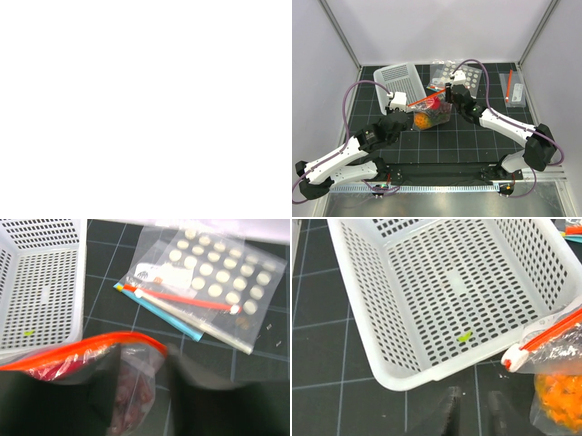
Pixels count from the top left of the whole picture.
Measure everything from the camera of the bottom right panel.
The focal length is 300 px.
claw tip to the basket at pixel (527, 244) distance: 335 mm
